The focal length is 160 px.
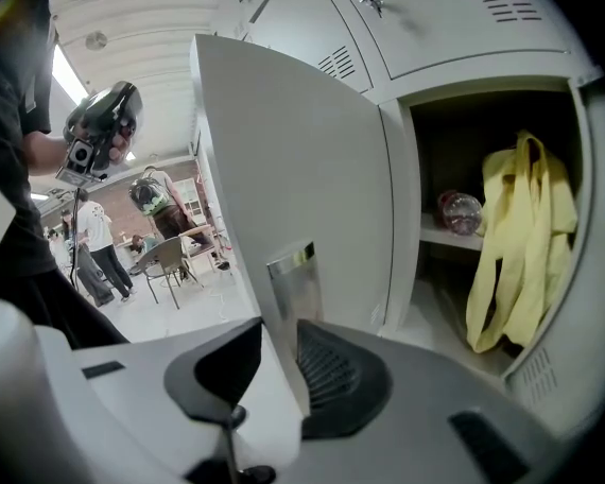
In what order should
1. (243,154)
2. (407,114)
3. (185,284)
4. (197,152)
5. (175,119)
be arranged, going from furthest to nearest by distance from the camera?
1. (197,152)
2. (175,119)
3. (185,284)
4. (407,114)
5. (243,154)

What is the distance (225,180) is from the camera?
0.274 ft

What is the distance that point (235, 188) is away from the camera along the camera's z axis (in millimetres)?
88

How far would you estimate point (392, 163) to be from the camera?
0.719 feet

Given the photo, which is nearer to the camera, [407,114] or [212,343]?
[212,343]

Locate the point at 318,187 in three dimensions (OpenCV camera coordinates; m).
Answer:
(0.013, -0.044, 0.125)

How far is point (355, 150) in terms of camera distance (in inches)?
5.95

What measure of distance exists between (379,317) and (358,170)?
10.75 inches

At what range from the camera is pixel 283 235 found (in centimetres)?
10.9

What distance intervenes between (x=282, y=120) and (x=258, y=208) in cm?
7.0

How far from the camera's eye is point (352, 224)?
15.8 cm

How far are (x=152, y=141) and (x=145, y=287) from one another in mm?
3224

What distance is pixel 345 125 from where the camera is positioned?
0.461 feet

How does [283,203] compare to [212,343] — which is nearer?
[212,343]

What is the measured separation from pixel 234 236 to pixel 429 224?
0.345 metres

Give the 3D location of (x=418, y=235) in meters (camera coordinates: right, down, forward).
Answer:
(0.195, -0.011, 0.243)

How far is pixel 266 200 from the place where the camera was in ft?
0.330

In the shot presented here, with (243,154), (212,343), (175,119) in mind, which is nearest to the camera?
(212,343)

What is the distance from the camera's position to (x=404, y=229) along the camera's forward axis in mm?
242

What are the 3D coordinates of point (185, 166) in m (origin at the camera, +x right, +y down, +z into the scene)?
(-3.330, -2.223, 3.657)

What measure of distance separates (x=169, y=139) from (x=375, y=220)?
4.762 meters

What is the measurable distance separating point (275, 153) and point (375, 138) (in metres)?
0.154

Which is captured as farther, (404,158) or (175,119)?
(175,119)
